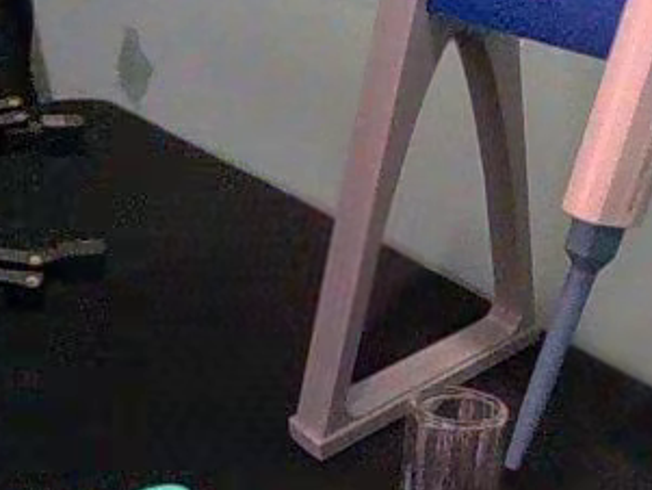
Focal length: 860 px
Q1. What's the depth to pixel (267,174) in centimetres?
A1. 70.8 cm

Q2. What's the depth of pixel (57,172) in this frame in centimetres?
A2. 72.5 cm

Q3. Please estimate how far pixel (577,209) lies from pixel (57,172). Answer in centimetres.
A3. 55.4 cm

